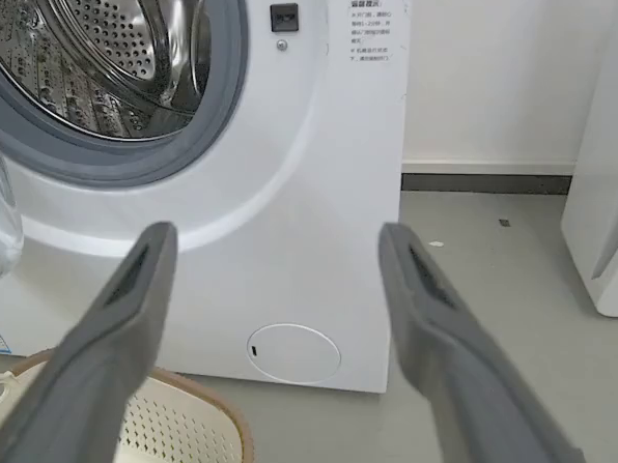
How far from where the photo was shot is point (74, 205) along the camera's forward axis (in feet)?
1.813

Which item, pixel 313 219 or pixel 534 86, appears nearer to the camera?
pixel 313 219

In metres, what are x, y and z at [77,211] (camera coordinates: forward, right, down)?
(0.555, -0.261, -0.022)

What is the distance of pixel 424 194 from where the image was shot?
42.15 inches

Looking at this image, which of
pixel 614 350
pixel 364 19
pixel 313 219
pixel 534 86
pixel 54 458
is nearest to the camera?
pixel 54 458

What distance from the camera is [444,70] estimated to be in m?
0.919

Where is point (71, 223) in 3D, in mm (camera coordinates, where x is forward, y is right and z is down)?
(567, -274, -10)

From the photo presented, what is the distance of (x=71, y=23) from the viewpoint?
0.776m

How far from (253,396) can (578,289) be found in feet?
1.738

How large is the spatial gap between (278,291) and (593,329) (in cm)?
48.9

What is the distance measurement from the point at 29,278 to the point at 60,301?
4.9cm

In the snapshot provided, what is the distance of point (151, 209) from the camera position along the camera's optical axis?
1.766 ft

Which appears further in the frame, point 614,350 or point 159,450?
point 614,350

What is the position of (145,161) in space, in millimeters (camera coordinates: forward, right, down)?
(506, -166, -72)

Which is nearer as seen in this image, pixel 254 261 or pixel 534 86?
pixel 254 261

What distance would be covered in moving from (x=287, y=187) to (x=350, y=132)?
0.083 meters

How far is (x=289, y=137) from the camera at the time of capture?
468 mm

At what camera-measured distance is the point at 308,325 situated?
23.46 inches

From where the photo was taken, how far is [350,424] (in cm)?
65.9

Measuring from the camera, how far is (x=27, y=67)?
69.2 centimetres

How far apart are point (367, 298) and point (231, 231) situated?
0.533 ft

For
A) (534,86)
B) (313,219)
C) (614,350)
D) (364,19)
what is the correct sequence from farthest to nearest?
(534,86) → (614,350) → (313,219) → (364,19)

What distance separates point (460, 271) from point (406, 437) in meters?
0.323
